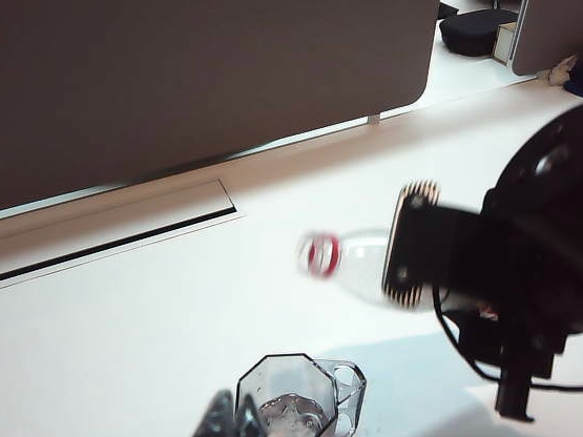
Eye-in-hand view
1. Check whether the mug lies right of the TCP. Reply YES or NO.
YES
2. How much more forward travel do the fingers need to be level with the mug? Roughly is fine.
Roughly 228mm
